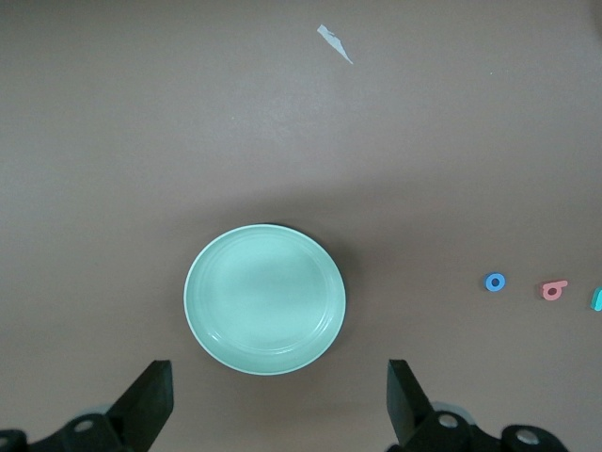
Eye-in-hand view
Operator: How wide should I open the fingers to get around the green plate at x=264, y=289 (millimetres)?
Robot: 198
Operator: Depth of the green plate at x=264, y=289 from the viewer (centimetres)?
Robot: 46.9
